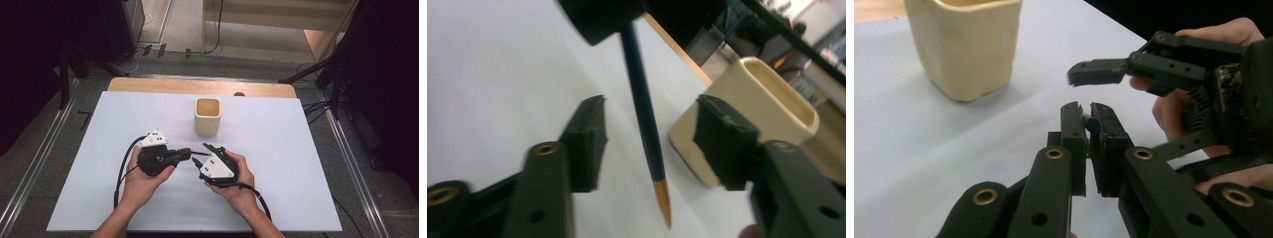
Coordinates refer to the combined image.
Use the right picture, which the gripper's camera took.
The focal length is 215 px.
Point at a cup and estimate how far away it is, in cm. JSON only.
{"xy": [965, 45], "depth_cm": 18.5}
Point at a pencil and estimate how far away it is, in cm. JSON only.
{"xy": [1091, 122], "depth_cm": 9.5}
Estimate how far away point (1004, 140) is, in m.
0.231
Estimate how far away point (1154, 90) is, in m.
0.174
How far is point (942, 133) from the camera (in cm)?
21.7
